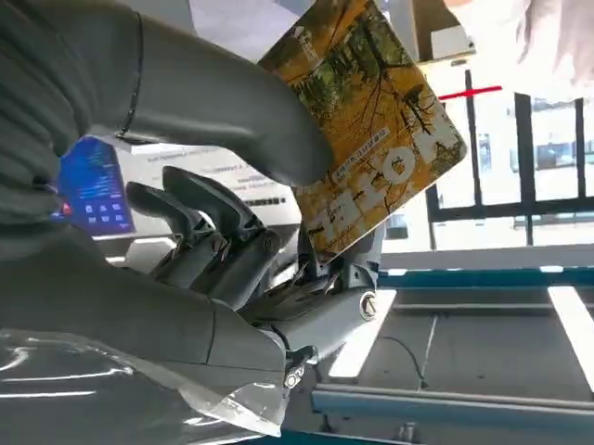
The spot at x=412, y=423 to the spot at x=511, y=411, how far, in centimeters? about 53.9 cm
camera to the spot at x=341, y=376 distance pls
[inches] about 102.4 in
